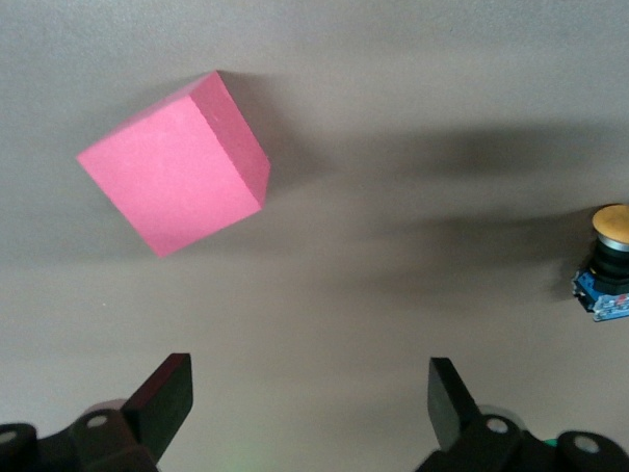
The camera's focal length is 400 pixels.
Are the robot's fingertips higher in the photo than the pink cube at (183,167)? no
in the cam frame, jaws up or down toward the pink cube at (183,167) up
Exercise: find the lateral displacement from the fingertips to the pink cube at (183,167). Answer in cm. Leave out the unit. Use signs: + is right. -5.6
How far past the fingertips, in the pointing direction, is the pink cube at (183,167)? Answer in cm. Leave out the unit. 1.8
